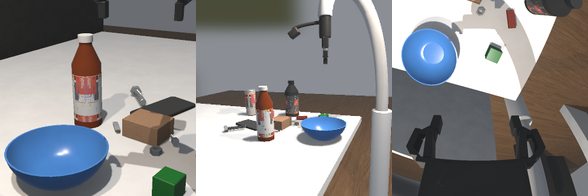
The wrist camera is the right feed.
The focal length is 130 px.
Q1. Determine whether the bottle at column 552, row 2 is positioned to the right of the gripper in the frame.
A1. Yes

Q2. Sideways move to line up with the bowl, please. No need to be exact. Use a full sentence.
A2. Seen from the wrist camera, the bowl is offset from the fingertips by 139 mm to the left.

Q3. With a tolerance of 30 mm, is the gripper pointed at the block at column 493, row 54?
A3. No

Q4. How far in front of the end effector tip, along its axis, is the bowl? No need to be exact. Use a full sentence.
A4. To be level with the bowl, the gripper must still advance 252 mm.

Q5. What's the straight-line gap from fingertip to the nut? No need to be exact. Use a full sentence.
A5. The nut sits 278 mm from the gripper's fingertips.

